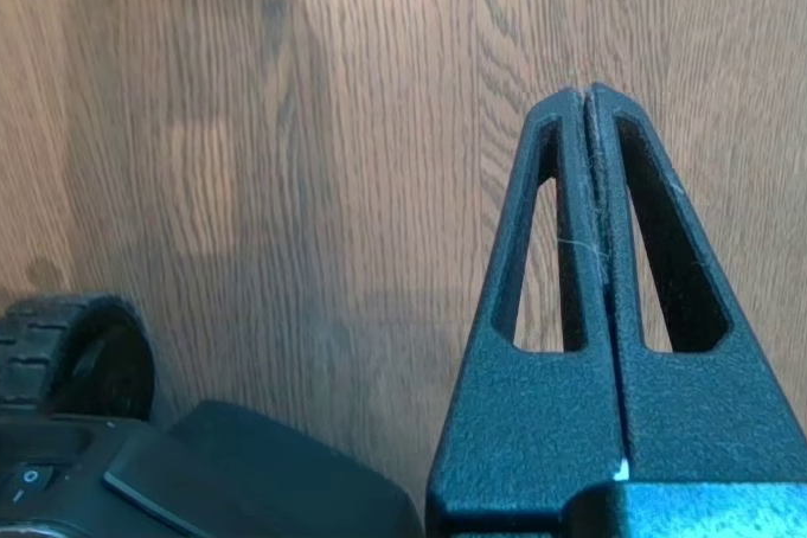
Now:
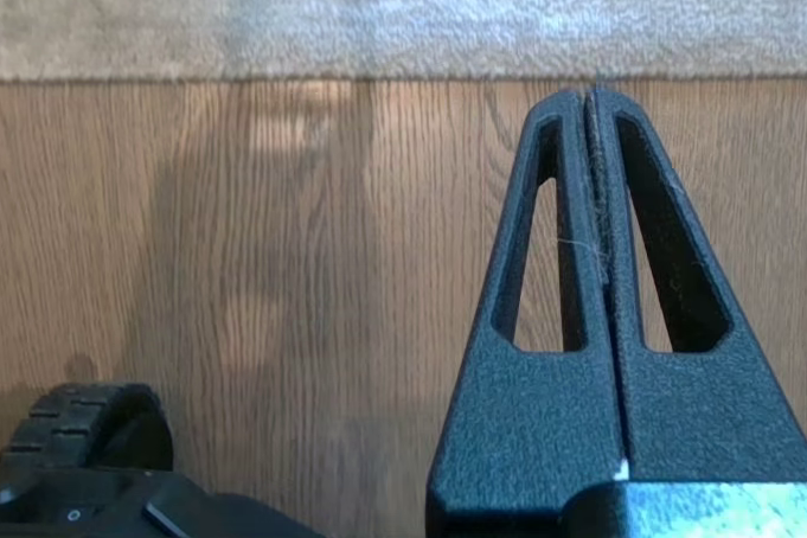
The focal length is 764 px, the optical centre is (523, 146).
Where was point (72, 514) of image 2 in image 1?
[30, 475]
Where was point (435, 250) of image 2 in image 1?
[422, 148]
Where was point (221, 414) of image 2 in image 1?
[200, 317]
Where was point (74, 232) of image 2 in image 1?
[11, 130]
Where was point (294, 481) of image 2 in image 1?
[284, 381]
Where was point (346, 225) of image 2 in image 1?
[320, 121]
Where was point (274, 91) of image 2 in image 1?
out of view
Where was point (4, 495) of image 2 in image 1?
out of view
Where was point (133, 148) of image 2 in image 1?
[64, 34]
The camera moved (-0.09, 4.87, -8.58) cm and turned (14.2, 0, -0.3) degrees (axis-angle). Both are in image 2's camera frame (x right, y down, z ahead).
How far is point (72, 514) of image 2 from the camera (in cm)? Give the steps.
Match in image 1: (30, 475)
Lens distortion: small
With the camera's turn undone = (30, 475) rotated by (-14.2, 0, 0.3) degrees = (-50, 729)
Parallax in y = 729 − 514 = 215 px
Pixels from centre = 729 − 146 = 583 px
Depth = (focal length × move down − pixels from centre × move ahead) / parallax = (764 × 4.87 − 583 × (-8.58)) / 215 = (3720.68 − (-5002.14)) / 215 = 8722.82 / 215 = 40.6 cm
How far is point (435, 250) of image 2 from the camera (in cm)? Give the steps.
Match in image 1: (422, 148)
Lens distortion: small
With the camera's turn undone = (422, 148) rotated by (-14.2, 0, 0.3) degrees = (418, 341)
Parallax in y = 341 − 250 = 91 px
Pixels from centre = 341 − 146 = 195 px
Depth = (focal length × move down − pixels from centre × move ahead) / parallax = (764 × 4.87 − 195 × (-8.58)) / 91 = (3720.68 − (-1673.1)) / 91 = 5393.78 / 91 = 59.3 cm
